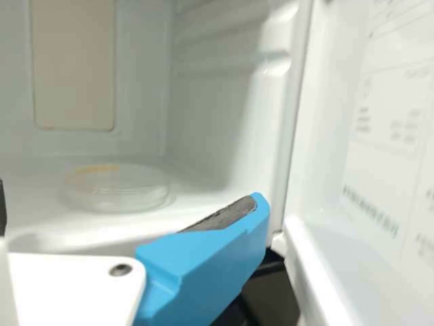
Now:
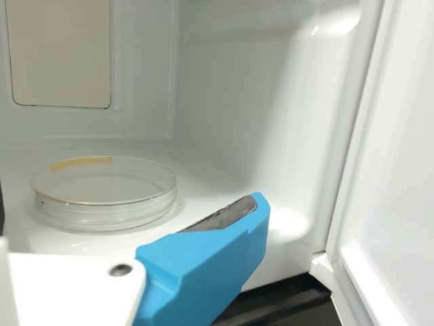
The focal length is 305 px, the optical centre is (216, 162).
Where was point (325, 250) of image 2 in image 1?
[281, 230]
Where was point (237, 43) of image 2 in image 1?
[213, 78]
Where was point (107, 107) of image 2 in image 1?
[111, 129]
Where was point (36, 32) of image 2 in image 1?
[56, 70]
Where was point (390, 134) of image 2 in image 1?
[314, 141]
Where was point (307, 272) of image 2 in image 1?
[267, 245]
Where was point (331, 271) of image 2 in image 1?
[283, 242]
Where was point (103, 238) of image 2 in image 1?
[119, 217]
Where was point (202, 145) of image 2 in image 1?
[189, 158]
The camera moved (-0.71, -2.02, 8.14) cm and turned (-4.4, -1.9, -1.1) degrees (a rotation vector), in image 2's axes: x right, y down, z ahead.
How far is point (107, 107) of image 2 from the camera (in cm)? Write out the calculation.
In image 1: (111, 129)
Lens distortion: small
Without the rotation = (111, 129) rotated by (4.4, 1.9, 1.1) degrees = (122, 104)
Shift in x = 122 - 107 = 15 px
Pixels from centre = 122 - 216 = -94 px
Depth = (focal length * move right - pixels from centre * move ahead) / shift = (305 * (-0.71) - (-94) * 8.14) / 15 = (-216.55 - (-765.16)) / 15 = 548.61 / 15 = 36.6 cm
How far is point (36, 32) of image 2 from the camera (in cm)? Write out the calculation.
In image 1: (56, 70)
Lens distortion: small
Without the rotation = (56, 70) rotated by (4.4, 1.9, 1.1) degrees = (67, 43)
Shift in x = 67 - 36 = 31 px
Pixels from centre = 67 - 216 = -149 px
Depth = (focal length * move right - pixels from centre * move ahead) / shift = (305 * (-0.71) - (-149) * 8.14) / 31 = (-216.55 - (-1212.86)) / 31 = 996.31 / 31 = 32.1 cm
